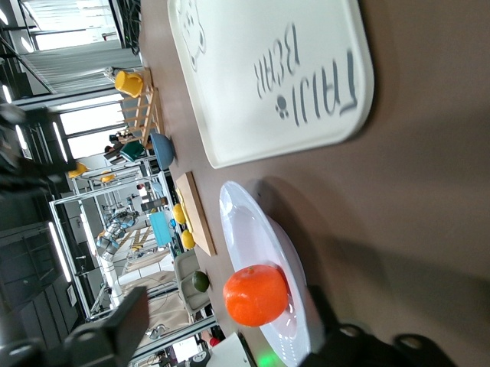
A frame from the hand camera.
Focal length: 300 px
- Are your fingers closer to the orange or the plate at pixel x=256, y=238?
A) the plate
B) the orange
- B
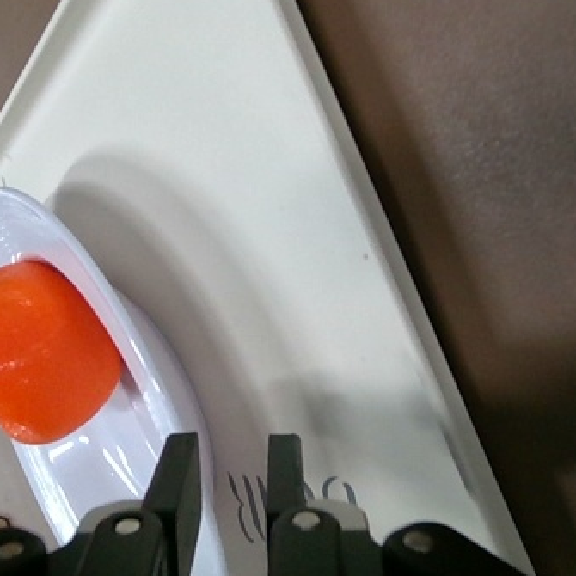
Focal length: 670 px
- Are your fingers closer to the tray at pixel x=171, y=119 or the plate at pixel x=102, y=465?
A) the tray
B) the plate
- A
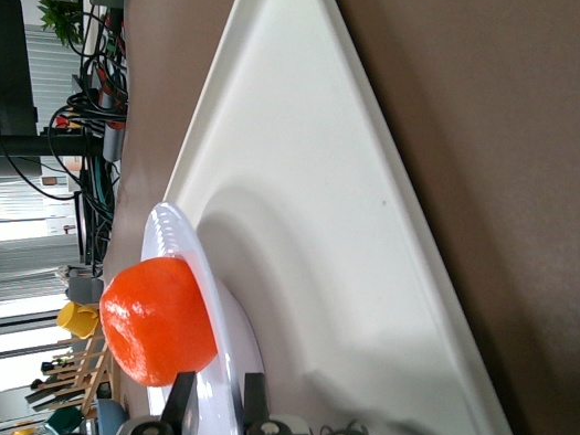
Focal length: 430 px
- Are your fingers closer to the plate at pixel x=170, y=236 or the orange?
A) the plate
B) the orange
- B
